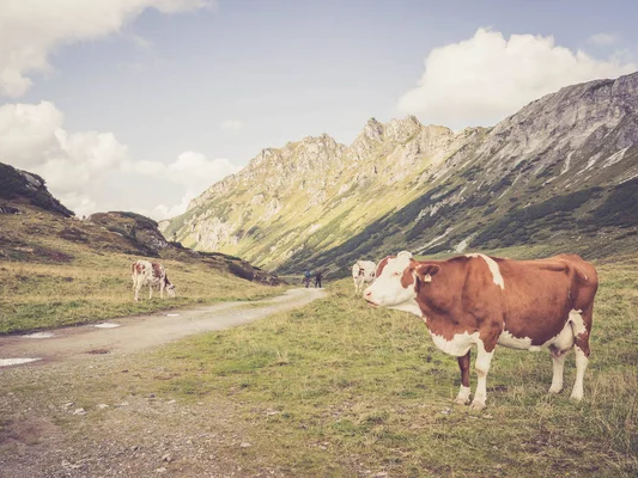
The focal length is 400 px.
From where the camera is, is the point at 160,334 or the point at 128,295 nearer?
the point at 160,334

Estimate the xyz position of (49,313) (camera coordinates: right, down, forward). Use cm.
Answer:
(-1456, 407, 2220)

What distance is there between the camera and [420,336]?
16.3 metres

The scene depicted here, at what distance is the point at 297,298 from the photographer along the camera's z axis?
42.1 m

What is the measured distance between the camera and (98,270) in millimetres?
40939

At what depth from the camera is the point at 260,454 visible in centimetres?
639

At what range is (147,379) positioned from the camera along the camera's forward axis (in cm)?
1119

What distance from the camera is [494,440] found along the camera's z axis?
6365mm

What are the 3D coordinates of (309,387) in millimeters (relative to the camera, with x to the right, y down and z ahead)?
(-225, 3675, 9842)

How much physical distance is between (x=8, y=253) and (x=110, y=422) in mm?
39968

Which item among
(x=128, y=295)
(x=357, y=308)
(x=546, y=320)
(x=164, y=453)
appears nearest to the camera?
(x=164, y=453)

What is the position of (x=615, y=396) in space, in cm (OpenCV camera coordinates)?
(598, 317, 781)

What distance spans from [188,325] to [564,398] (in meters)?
18.3

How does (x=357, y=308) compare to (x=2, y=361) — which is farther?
(x=357, y=308)

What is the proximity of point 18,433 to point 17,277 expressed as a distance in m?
27.5

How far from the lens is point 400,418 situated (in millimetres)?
7409

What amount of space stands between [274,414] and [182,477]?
2644 mm

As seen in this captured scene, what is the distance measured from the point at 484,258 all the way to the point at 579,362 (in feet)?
9.72

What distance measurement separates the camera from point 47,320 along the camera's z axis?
20.6 meters

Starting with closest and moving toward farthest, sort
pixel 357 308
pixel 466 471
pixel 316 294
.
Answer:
pixel 466 471
pixel 357 308
pixel 316 294

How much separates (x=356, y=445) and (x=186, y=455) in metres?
2.73

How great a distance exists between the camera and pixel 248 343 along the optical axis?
1565cm

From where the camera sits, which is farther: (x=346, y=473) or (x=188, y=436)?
(x=188, y=436)
